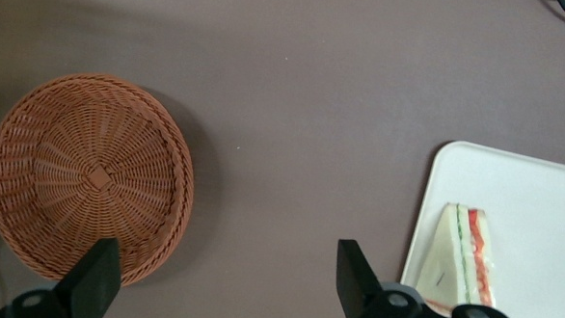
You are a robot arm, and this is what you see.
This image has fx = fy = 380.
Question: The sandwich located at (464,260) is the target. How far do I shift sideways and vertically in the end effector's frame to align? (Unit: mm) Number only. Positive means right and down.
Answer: (258, 153)

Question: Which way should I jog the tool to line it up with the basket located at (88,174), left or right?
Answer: left

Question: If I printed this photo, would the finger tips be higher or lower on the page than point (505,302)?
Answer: higher

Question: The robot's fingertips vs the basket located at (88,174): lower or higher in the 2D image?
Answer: lower

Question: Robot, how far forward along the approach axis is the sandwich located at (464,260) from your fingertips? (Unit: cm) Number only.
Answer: 25.5

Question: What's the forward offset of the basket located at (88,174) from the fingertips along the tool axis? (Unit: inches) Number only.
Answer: 14.5

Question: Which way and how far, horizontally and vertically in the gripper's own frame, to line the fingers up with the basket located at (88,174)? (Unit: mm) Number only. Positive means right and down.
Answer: (-233, 81)

